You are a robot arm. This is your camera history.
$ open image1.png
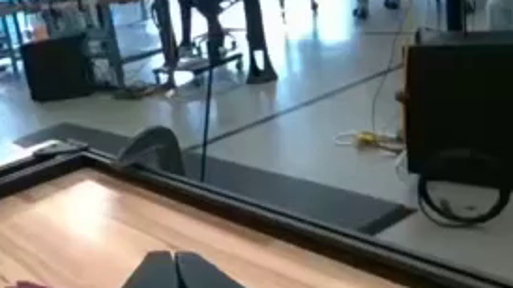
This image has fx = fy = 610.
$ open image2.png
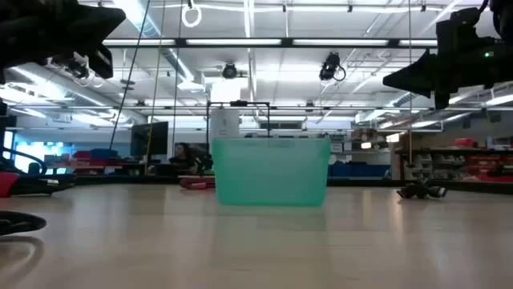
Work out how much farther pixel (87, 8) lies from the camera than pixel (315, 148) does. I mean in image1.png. 5.3ft
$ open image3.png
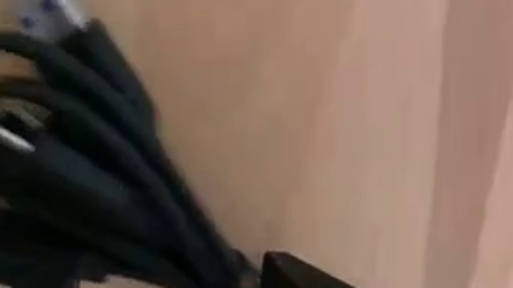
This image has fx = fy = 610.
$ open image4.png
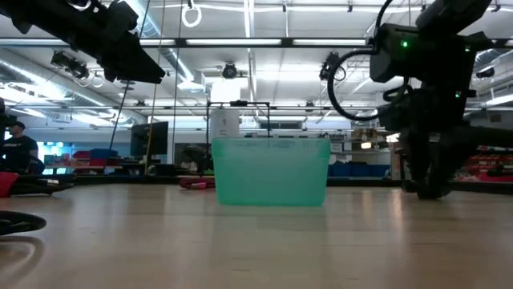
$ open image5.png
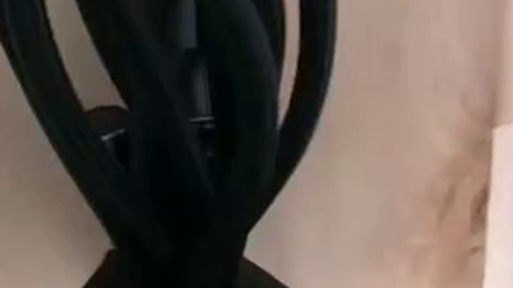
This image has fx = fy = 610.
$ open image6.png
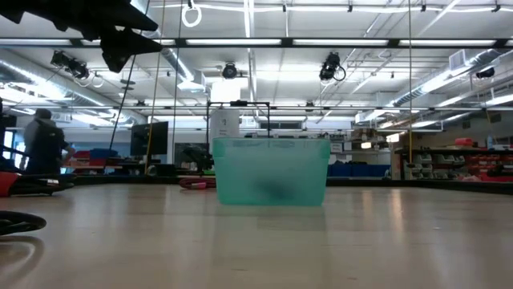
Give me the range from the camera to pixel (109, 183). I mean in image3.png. 0.3ft
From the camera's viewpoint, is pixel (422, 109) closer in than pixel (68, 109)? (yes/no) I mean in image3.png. no
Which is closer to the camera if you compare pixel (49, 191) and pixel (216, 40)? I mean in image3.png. pixel (49, 191)
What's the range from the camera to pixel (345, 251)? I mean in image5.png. 0.3ft
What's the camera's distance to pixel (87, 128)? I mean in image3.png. 0.3ft
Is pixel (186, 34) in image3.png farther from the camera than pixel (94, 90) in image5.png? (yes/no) yes
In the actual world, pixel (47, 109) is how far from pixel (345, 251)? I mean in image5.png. 0.2ft
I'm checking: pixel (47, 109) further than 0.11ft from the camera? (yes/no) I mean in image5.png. yes
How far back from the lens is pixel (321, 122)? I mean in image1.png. 11.8ft
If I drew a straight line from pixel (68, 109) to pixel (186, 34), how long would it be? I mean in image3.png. 0.1ft
